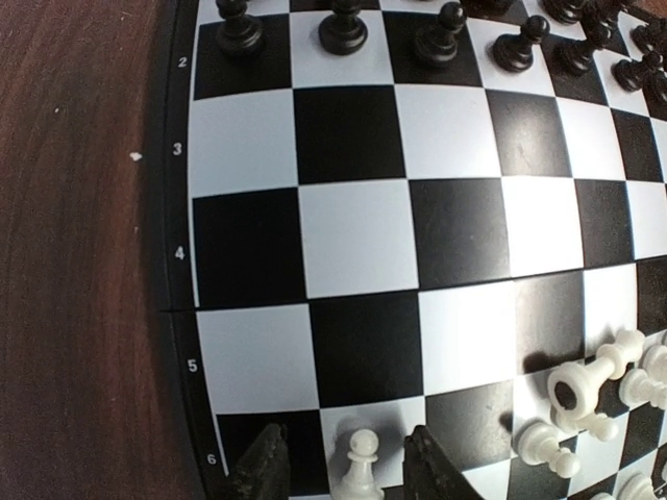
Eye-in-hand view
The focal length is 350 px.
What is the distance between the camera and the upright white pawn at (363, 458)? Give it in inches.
About 3.7 in.
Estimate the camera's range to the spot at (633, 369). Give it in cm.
About 10.4 cm.
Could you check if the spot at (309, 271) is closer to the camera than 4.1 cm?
No.
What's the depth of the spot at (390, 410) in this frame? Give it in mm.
About 98 mm.
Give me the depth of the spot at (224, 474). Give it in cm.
About 9.4 cm.
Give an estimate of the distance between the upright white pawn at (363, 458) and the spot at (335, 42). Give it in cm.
About 12.7 cm.
